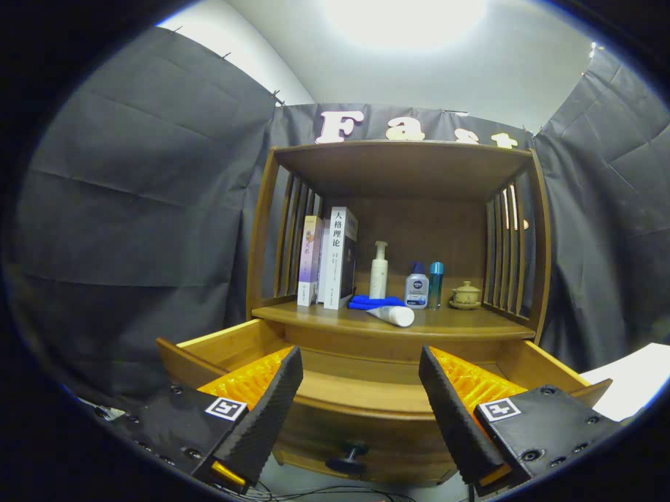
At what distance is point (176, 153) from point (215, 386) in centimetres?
110.7

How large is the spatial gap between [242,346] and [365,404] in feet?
0.778

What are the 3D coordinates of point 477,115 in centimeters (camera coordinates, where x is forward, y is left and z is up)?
(187.6, -148.9, 175.1)

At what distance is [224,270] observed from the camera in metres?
0.943

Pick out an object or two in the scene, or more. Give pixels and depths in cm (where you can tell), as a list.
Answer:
- cabinet (397, 225): 73.8 cm
- broad ceiling light (405, 8)

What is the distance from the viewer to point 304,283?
557 mm

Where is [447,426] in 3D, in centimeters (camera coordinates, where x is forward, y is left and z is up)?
(6.7, -4.4, -8.7)

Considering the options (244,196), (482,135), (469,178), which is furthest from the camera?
(482,135)

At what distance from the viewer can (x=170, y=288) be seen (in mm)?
765

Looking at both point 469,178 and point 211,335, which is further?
point 469,178

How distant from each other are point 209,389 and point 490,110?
3.103 meters

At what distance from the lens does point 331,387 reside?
0.349 meters

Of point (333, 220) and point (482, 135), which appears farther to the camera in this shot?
point (482, 135)

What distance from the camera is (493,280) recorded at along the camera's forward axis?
1.910 ft

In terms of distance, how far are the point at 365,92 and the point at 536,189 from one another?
296.9 cm

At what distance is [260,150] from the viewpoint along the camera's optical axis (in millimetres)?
1286

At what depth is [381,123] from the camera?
65.03 inches

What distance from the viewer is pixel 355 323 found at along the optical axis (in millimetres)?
416
